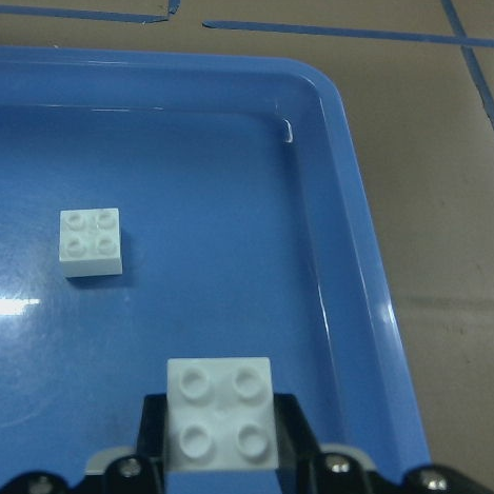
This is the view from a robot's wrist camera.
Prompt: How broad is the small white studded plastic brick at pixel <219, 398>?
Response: 0.031 m

